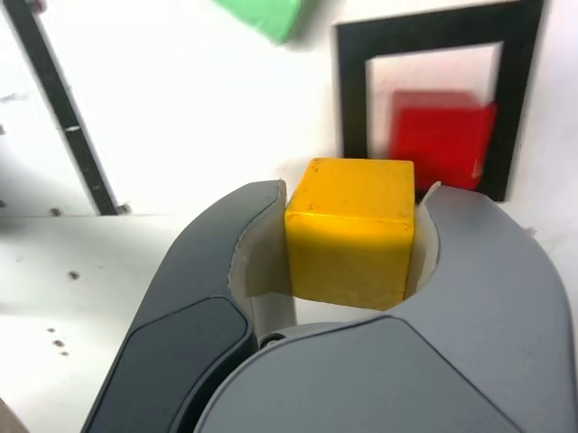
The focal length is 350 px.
Operator: Judge whether the point at <99, 35> lies more than 340 millimetres away from the camera.
Robot: no
Operator: Could you estimate how far the point at <256, 79> is from the camera, in mm? No need to be exact. Just the number.
Robot: 201
Operator: What distance separates the point at <458, 16> from the camera, in mm? No need to be exact. Just the number.
Robot: 169
Operator: What's the range from the camera to the point at <442, 49>, in mm? No need to be exact. Just the number.
Robot: 177
Operator: How far does the camera sit from the point at <406, 159>, in mm? No need to be exact. Just the number.
Robot: 167
Operator: what is distance of the point at <233, 161> to the camera
[mm] No need to be exact. Just the number.
Robot: 230
Operator: How far does the point at <99, 35> sit from the point at <233, 161>, in mm? No need to be exact. Just the number.
Robot: 106
